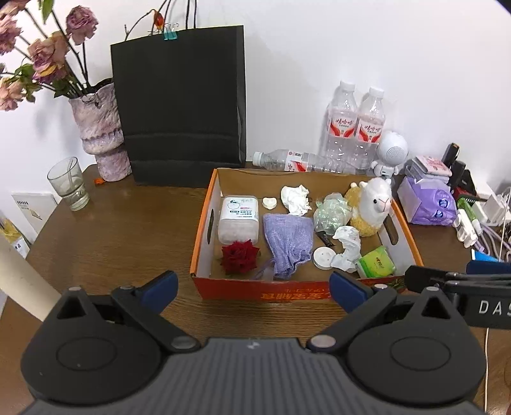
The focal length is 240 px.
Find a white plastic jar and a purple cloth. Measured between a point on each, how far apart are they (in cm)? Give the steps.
White plastic jar: pixel (238, 220), depth ≈ 37.2 cm
Purple cloth: pixel (289, 242), depth ≈ 34.9 cm
Offset in the image plane ≈ 8.3 cm
Depth offset = 37.2 − 34.9 = 2.3 cm
Distance = √(offset in the image plane² + depth offset²) = √(8.3² + 2.3²) = 8.6 cm
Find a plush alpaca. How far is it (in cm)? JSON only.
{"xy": [373, 204], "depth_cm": 33.5}
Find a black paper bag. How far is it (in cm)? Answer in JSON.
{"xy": [179, 105], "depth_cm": 37.7}
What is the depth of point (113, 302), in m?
0.079
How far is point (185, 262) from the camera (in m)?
0.364
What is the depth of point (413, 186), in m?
0.415
